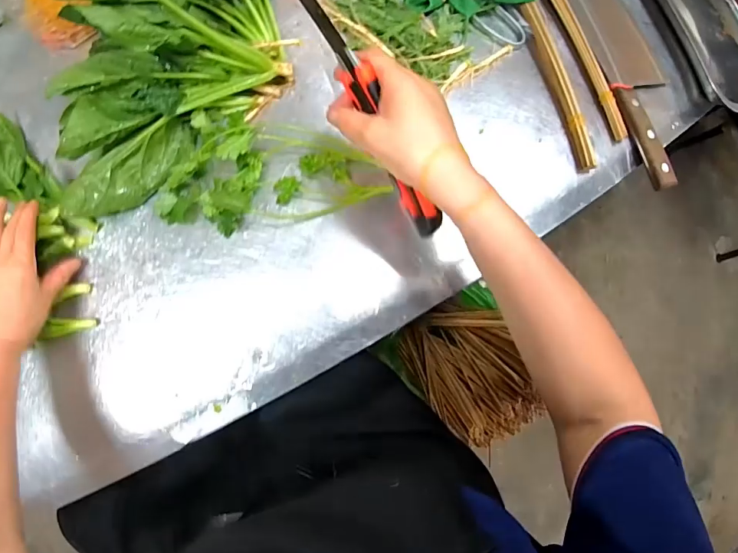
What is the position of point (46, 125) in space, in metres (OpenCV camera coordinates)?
(-0.343, -0.182, 0.417)

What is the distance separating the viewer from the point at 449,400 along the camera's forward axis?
0.810m

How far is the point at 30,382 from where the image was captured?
380 mm

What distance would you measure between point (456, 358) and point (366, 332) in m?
0.529

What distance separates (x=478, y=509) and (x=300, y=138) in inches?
13.65

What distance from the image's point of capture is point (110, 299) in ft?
1.310

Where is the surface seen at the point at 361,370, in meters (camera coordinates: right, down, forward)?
(-0.007, 0.099, 0.494)

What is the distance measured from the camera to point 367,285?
417mm

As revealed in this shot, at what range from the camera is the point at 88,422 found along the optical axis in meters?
0.384

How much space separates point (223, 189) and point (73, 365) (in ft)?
0.750

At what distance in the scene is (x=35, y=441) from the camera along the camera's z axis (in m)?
0.373

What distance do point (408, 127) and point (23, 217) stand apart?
35.4 cm

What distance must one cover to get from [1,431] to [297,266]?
285 mm

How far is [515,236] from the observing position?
0.988 feet

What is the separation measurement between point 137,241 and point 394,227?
0.793 ft

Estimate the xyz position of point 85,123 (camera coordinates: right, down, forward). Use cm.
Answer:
(-24.5, -14.7, 35.6)

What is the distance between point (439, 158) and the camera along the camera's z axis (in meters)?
0.304

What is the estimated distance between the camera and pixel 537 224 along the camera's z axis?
0.441m
